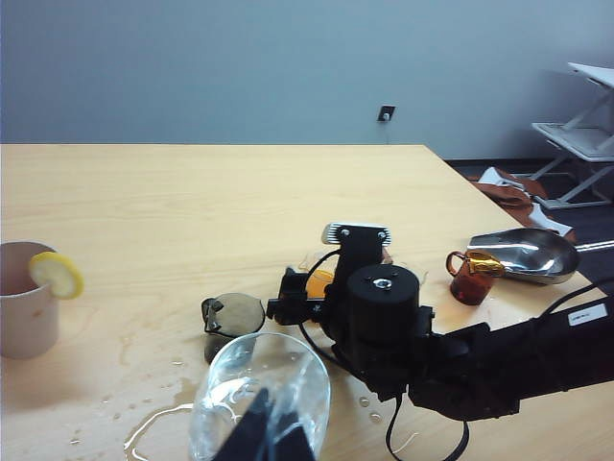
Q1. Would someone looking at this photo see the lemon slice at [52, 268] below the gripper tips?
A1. No.

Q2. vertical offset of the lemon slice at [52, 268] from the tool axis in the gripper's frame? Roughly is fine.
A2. 13 centimeters down.

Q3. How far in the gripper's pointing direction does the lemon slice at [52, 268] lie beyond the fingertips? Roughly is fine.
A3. About 24 centimeters.

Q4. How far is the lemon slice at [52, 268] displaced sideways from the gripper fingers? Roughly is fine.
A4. 21 centimeters left.

